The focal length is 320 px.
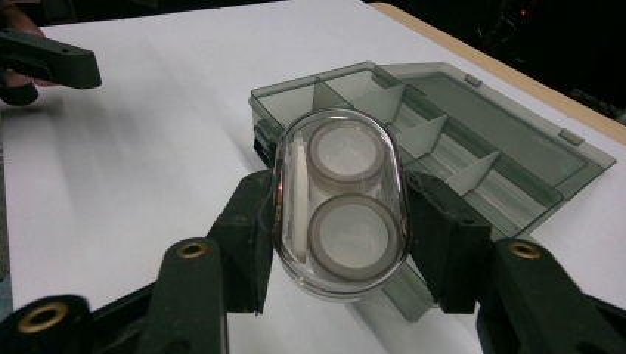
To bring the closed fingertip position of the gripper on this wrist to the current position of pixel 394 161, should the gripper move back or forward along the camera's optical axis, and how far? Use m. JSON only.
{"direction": "back", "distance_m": 0.026}

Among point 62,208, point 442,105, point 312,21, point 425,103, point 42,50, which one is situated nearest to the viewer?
point 42,50

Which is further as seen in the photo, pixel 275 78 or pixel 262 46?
pixel 262 46

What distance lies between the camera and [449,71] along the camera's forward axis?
38.6 centimetres

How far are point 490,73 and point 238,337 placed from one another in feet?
1.478

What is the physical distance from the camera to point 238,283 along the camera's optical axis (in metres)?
0.071

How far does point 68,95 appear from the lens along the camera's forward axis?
29.6cm

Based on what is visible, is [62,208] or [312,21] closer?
[62,208]

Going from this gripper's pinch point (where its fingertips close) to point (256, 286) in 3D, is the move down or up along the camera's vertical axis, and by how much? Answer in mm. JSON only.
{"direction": "down", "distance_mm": 18}

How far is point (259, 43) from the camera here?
40.5cm

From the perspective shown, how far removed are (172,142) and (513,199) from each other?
0.893ft

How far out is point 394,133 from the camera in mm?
304

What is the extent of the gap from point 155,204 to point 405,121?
0.729ft

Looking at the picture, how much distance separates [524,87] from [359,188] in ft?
1.468

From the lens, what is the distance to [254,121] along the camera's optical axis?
26.5 centimetres

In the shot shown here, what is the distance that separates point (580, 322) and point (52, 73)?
0.228 meters

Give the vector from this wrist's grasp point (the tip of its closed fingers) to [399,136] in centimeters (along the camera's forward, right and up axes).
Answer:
(12.3, 5.5, 3.6)

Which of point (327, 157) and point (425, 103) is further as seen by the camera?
point (425, 103)

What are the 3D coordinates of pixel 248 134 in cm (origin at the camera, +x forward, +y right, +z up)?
(28.1, -5.6, 3.6)

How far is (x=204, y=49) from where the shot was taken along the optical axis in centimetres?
38.0

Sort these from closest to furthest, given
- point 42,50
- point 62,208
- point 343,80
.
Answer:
point 42,50 < point 62,208 < point 343,80

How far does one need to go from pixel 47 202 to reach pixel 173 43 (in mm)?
246

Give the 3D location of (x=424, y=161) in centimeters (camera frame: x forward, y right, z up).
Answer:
(27.4, 9.6, 1.3)

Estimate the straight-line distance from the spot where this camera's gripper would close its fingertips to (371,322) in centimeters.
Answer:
10.5

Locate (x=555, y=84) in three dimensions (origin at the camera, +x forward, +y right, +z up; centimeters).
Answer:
(148.2, 113.3, 42.7)

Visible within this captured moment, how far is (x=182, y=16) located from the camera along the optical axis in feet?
1.436

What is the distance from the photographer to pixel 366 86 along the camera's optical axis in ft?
1.055
